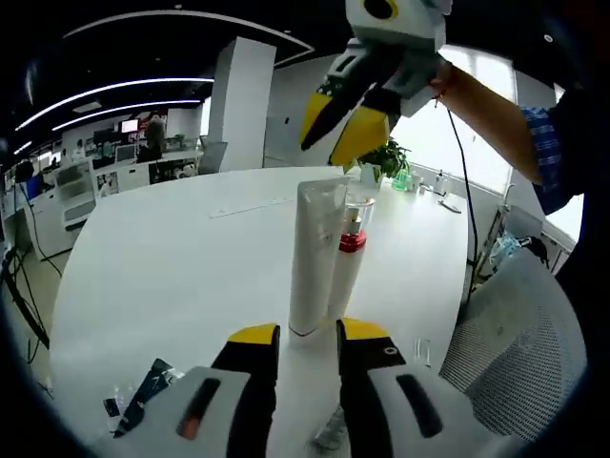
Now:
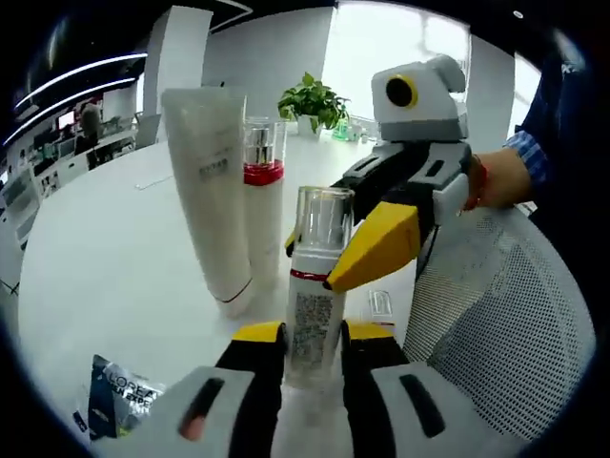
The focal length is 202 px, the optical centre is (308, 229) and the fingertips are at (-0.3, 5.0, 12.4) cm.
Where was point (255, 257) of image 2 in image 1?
[333, 304]
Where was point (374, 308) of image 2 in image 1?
[416, 352]
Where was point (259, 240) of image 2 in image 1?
[340, 293]
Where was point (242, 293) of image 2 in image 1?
[315, 331]
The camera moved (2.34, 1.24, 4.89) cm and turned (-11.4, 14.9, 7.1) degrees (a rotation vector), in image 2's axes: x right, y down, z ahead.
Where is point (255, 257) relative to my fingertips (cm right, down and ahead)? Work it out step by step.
Match in image 1: (333, 304)
Lens distortion: too large to triangulate
Depth ≈ 17.9 cm
Right of the camera = (x - centre x) · depth / focal length = (255 - 308) · 17.9 / 202 = -4.7 cm
Down from the camera = (y - centre y) · depth / focal length = (257 - 229) · 17.9 / 202 = 2.5 cm
Offset = (right, down, depth) - fingertips = (-4.7, 2.5, 17.9) - (-0.3, 5.0, 12.4) = (-4.4, -2.5, 5.5) cm
Between the fingers? no
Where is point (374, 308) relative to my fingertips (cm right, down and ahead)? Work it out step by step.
Match in image 1: (416, 352)
Lens distortion: too large to triangulate
Depth ≈ 20.3 cm
Right of the camera ≈ 7.3 cm
Down from the camera ≈ 8.8 cm
Offset = (right, down, depth) - fingertips = (7.3, 8.8, 20.3) - (-0.3, 5.0, 12.4) = (7.6, 3.8, 7.9) cm
Between the fingers? no
